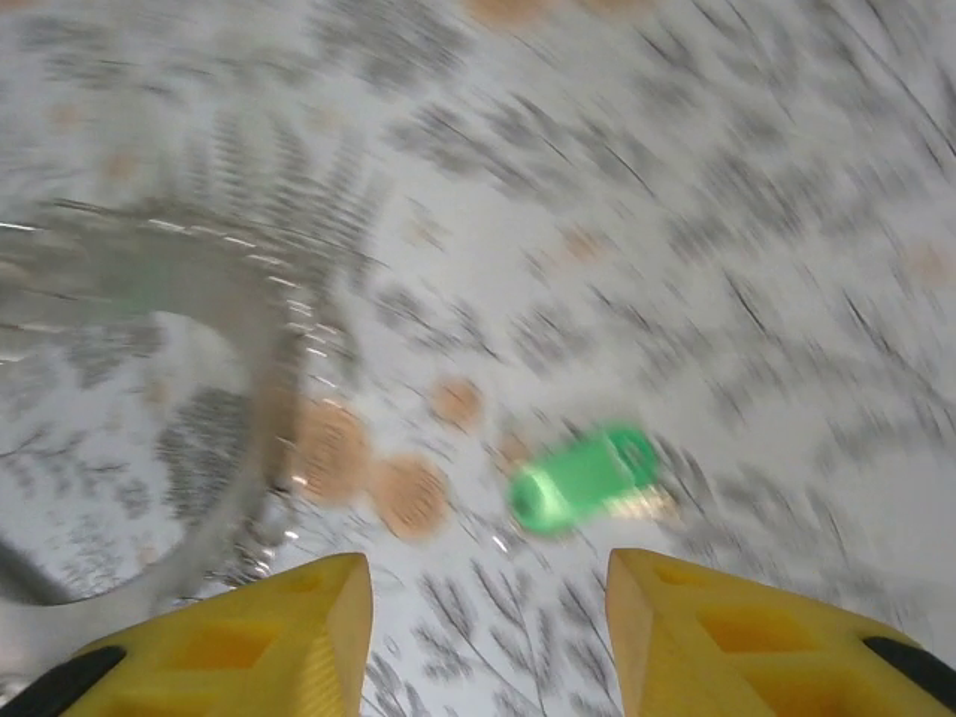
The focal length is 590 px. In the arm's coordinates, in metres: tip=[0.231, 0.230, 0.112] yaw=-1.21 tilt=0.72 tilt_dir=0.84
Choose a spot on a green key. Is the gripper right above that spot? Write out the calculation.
Green key: pixel (583, 478)
Spot straight below the gripper: (604, 524)
Error right in the picture ≈ -0.005 m
Error up in the picture ≈ 0.014 m
Picture right, in the arm's axes = (cos(yaw), sin(yaw)) = (cos(-1.21), sin(-1.21)) = (0.353, -0.936)
Picture up, in the arm's axes = (-sin(yaw), cos(yaw)) = (0.936, 0.353)
Move = error right × picture right + error up × picture up = -0.005 × (0.353, -0.936) + 0.014 × (0.936, 0.353) = (0.011, 0.010) m
Target = tip + move = (0.231, 0.230) + (0.011, 0.010) = (0.242, 0.240) m
Distance to move = √(0.011² + 0.010²) = 0.015 m
Lined up (within 0.02 m)? 0.015 < 0.02, so yes
